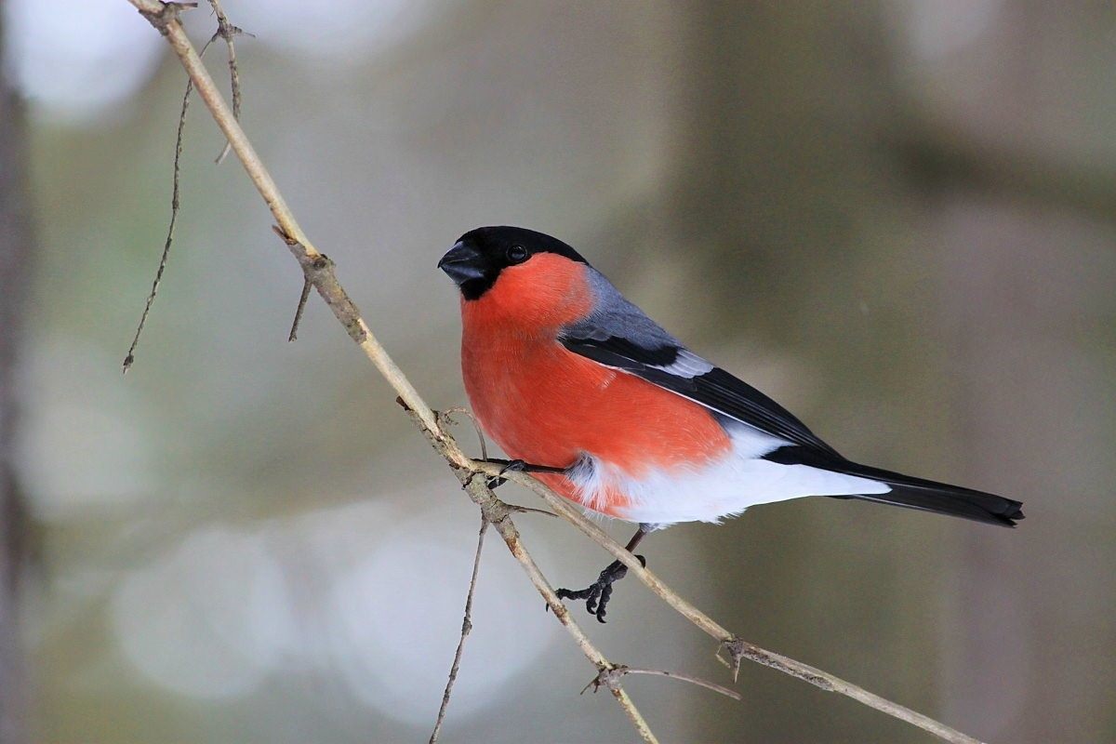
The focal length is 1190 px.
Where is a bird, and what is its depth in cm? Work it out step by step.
Position in the image: (638, 404)
Opposite edges: (437, 266), (1014, 524)
Apparent size = √((1014 − 437)² + (524 − 266)²) = 632 px
Actual size ≈ 17.4 cm
Depth = focal length × actual size / apparent size = 1190 × 17.4 / 632 = 32.8 cm
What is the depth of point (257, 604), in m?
0.465
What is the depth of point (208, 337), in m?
0.455
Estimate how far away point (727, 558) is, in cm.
45.9
